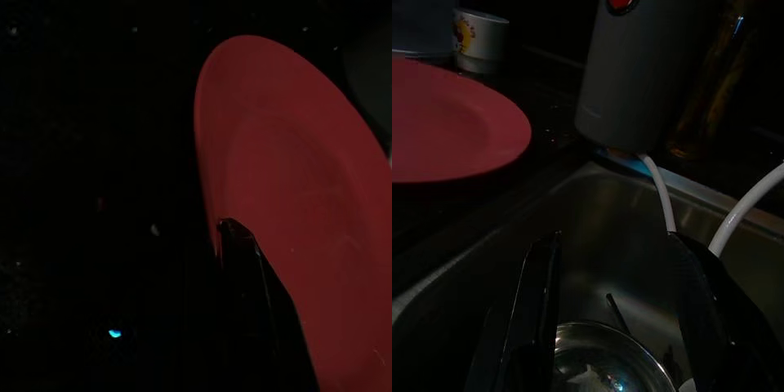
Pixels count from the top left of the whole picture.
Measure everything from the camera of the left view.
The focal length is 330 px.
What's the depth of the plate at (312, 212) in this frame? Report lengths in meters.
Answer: About 0.179m.
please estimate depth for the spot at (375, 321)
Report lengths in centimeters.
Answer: Estimated at 17.6cm.
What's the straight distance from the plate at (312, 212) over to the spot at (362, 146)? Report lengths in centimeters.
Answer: Best guess: 7.0cm.
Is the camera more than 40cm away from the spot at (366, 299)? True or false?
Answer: false
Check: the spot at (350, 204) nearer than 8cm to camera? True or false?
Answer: false
